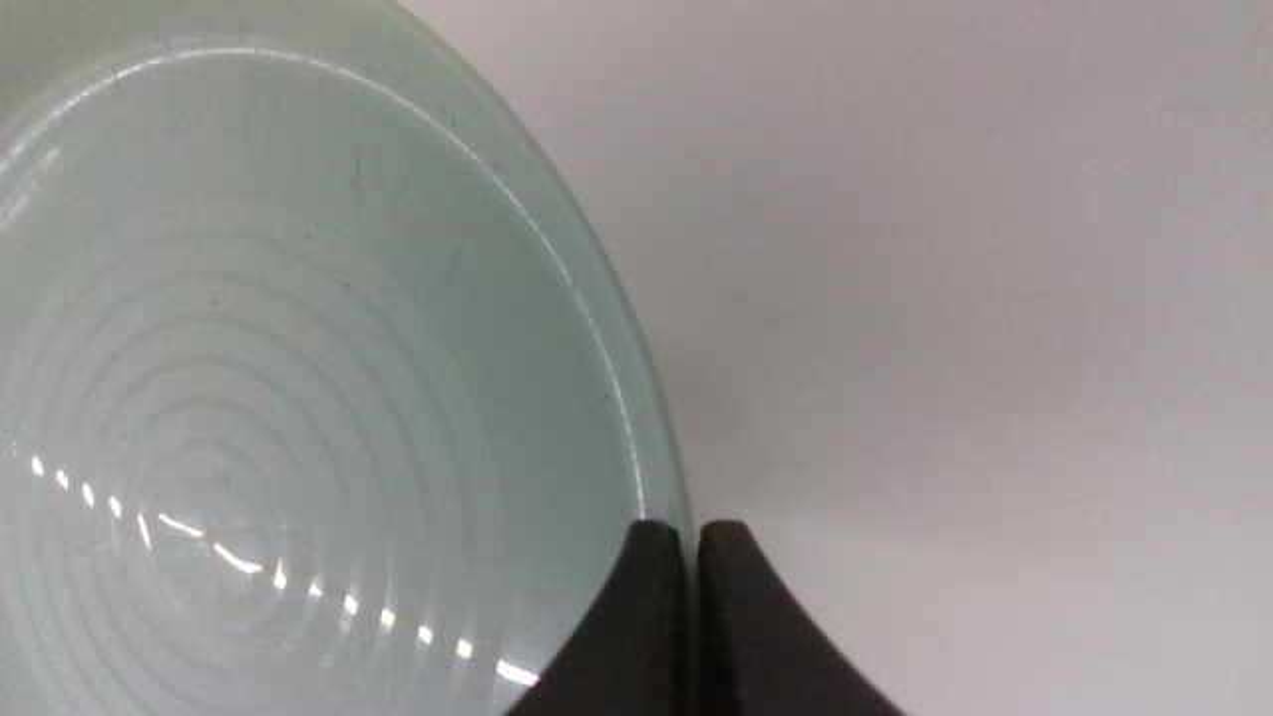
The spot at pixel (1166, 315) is 0.0 inches above the table.
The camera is 10.6 inches above the table.
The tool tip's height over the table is 5.9 inches.
